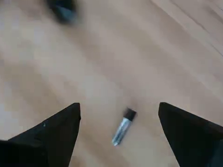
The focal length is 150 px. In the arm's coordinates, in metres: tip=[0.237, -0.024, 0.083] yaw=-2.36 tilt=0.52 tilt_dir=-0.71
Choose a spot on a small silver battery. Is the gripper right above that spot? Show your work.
Small silver battery: at (122, 126)
Spot straight below the gripper: (118, 108)
Error right in the image ≈ 0.006 m
Error up in the image ≈ -0.024 m
Image right, in the arm's axes = (cos(yaw), sin(yaw)) = (cos(-2.36), sin(-2.36)) = (-0.710, -0.704)
Image up, in the arm's axes = (-sin(yaw), cos(yaw)) = (0.704, -0.710)
Move = error right × image right + error up × image up = 0.006 × (-0.710, -0.704) + (-0.024) × (0.704, -0.710) = (-0.021, 0.013) m
New position = tip + move = (0.237, -0.024) + (-0.021, 0.013) = (0.216, -0.011) m
Distance to move = √((-0.021)² + 0.013²) = 0.025 m
Lined up (within 0.02 m)? 0.025 ≥ 0.02, so no
